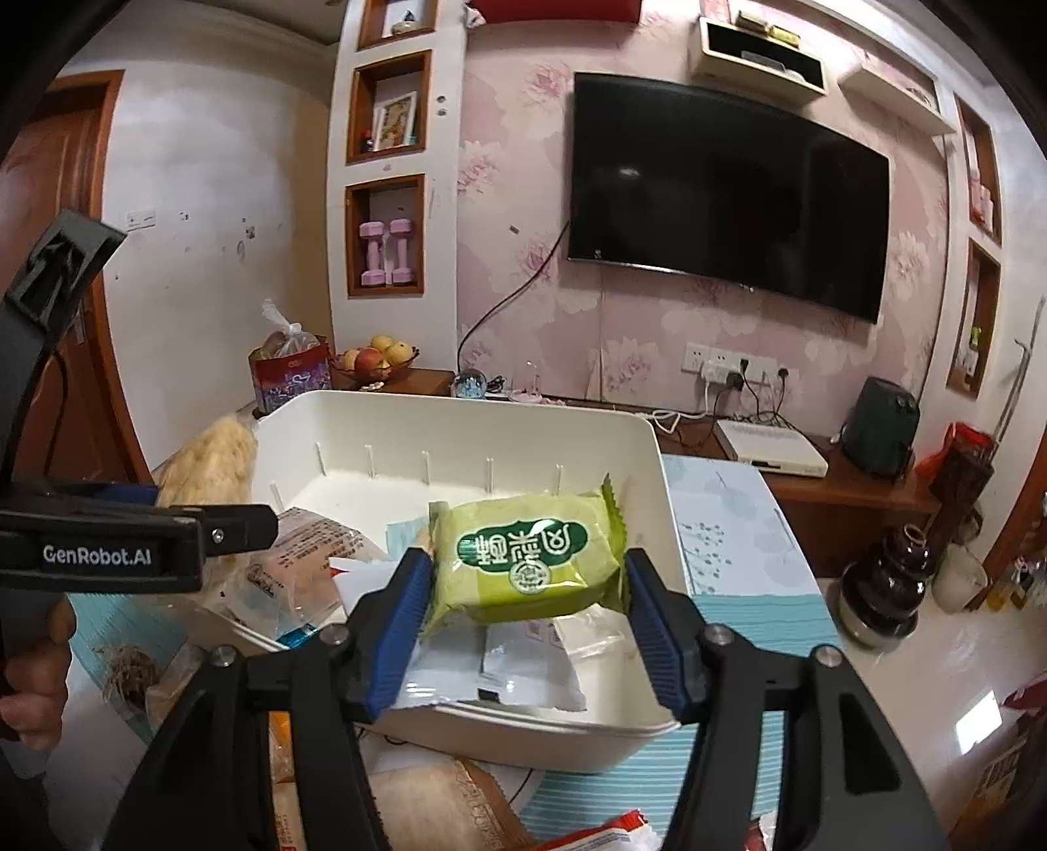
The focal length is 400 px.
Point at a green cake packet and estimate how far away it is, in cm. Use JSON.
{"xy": [529, 556], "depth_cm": 11.0}
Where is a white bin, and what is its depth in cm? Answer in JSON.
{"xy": [368, 462], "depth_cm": 36.2}
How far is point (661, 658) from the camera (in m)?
0.074
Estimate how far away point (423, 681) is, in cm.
10.9
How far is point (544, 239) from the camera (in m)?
1.085
